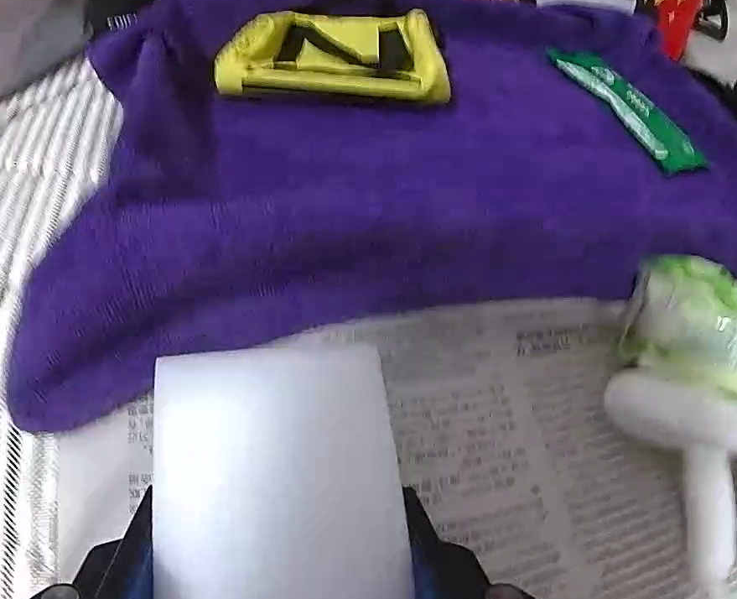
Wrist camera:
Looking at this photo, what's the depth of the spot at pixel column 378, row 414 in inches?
Maybe 4.0 inches.
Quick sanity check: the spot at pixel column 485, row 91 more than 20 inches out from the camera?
no
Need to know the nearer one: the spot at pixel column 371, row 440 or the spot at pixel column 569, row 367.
The spot at pixel column 371, row 440 is nearer the lens.
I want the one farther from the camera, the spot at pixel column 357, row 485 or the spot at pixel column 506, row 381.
Probably the spot at pixel column 506, row 381.
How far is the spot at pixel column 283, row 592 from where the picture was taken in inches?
I'd estimate 2.9 inches.
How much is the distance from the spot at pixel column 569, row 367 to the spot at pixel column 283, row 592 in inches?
It comes to 4.7 inches.
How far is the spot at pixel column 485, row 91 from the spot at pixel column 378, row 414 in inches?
Somewhere around 8.5 inches.
